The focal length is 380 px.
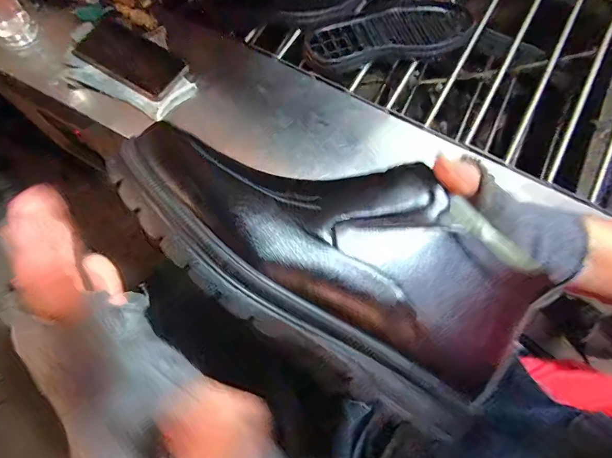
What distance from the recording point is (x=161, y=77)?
1.773ft

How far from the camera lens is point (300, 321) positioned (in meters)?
0.225

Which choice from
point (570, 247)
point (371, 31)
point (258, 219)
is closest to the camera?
point (258, 219)

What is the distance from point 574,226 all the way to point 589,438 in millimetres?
154

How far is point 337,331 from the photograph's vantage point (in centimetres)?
23.1

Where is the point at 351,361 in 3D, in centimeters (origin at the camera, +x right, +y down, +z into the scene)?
(2.7, 8.0, 23.4)

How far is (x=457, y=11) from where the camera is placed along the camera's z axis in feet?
2.137

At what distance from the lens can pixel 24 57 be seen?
0.573 meters

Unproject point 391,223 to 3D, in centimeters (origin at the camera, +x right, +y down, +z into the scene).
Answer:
(5.4, -0.4, 24.5)

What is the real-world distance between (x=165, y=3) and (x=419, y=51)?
1.391ft

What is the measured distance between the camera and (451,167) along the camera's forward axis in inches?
9.99

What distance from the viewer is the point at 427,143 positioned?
0.551 meters

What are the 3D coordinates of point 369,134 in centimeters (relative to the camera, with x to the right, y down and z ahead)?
(9.2, -13.9, 55.6)

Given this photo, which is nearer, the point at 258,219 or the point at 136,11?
the point at 258,219

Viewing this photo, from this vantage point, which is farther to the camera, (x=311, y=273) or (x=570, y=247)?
(x=570, y=247)

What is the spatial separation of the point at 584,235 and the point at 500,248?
4.28 inches

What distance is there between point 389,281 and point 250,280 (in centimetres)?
8.5

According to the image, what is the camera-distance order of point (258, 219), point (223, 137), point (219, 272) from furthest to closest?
point (223, 137) → point (258, 219) → point (219, 272)

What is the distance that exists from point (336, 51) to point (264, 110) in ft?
0.572

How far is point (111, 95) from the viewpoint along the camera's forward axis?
530 millimetres

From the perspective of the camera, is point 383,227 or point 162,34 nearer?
point 383,227

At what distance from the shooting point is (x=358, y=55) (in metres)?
0.603

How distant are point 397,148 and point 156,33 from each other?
0.401 meters
